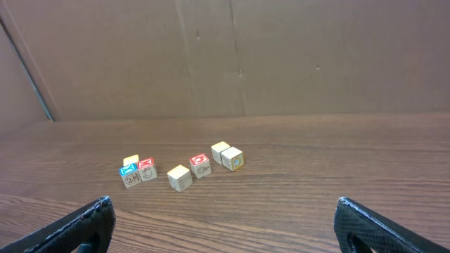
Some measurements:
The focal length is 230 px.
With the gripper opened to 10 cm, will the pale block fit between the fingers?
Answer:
Yes
